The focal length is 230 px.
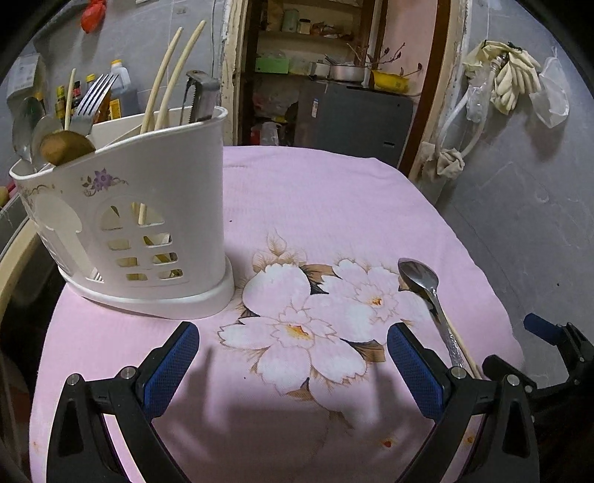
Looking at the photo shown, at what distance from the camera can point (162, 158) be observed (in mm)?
71

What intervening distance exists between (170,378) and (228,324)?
78 mm

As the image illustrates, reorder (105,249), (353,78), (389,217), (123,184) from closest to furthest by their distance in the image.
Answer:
(123,184) → (105,249) → (389,217) → (353,78)

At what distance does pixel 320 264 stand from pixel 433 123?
0.794 metres

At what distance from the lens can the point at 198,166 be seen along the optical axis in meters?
0.084

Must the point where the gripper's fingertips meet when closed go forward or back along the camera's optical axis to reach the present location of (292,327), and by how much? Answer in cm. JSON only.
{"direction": "forward", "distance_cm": 2.1}

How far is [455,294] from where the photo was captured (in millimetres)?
192

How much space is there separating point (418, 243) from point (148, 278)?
0.887 ft

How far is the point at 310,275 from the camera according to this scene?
0.183m

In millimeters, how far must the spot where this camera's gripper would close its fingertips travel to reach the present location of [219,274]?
57

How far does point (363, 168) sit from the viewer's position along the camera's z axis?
14.18 inches

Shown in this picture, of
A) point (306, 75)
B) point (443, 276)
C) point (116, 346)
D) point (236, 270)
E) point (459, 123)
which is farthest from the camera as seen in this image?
point (306, 75)

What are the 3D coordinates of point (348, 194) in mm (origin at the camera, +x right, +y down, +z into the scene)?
(72, -86, 290)

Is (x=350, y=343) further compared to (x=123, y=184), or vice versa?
(x=350, y=343)

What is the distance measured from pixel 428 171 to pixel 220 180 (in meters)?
0.785

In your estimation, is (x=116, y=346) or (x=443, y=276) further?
(x=443, y=276)

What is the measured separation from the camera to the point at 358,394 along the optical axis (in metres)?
0.120

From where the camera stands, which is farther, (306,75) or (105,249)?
(306,75)

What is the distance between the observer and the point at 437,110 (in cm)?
55.9

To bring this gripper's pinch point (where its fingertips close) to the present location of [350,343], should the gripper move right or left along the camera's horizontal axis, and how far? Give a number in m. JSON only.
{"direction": "right", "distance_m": 0.039}

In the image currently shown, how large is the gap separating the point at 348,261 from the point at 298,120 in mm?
1345

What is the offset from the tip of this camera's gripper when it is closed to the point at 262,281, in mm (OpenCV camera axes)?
(-24, -17, 47)

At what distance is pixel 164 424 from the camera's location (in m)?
0.093

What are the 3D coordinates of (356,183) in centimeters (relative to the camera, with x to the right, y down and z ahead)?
(9.4, -11.1, 31.6)

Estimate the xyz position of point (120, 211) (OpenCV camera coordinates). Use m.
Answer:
(-0.077, -0.021, 0.079)

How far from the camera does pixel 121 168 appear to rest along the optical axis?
6.5cm

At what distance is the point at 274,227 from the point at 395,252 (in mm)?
129
